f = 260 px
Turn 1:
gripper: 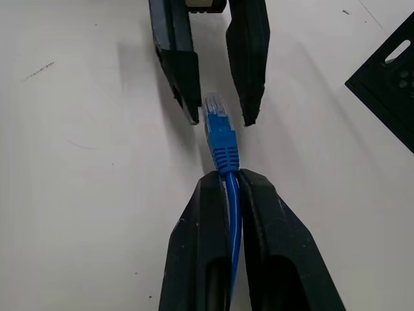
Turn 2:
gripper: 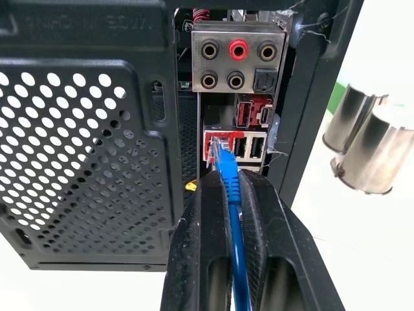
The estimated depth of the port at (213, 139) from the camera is 13.5 centimeters.
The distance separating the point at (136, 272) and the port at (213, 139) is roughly 14.2 centimeters.
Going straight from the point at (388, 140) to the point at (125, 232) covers 27.5 centimeters.
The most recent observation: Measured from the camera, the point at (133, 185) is 15.0 centimeters away.
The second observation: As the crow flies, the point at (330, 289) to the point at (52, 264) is 21.5 centimeters.
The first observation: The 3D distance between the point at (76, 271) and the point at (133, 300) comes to 2.6 centimeters.
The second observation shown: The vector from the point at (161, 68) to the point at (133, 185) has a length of 7.2 centimeters.
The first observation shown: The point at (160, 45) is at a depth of 11.3 centimeters.
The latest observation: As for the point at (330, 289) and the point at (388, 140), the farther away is the point at (388, 140).
